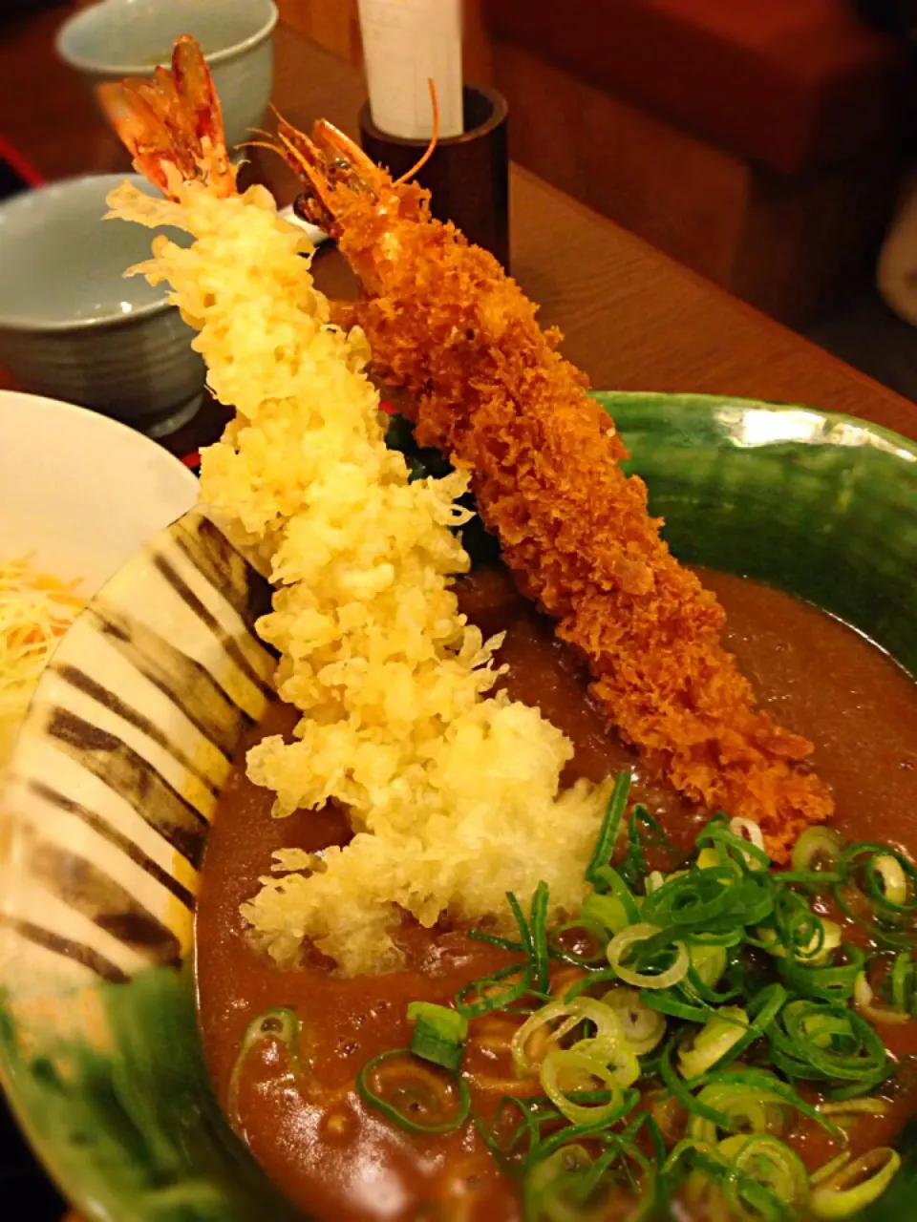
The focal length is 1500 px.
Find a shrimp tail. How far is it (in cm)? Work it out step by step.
Position in the image: (173, 123)
Endpoints: (153, 73), (221, 197)
Apparent size = √((221 − 153)² + (197 − 73)²) = 141 px
True size ≈ 3.3 cm
Distance = focal length × true size / apparent size = 1500 × 3.3 / 141 = 35.1 cm
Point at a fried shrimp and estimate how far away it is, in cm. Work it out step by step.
Position in the image: (345, 581)
Endpoints: (176, 53), (462, 919)
Apparent size = √((462 − 176)² + (919 − 53)²) = 912 px
True size ≈ 20.4 cm
Distance = focal length × true size / apparent size = 1500 × 20.4 / 912 = 33.6 cm
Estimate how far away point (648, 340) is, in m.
0.444
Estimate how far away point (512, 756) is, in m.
0.327
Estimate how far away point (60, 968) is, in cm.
28.1
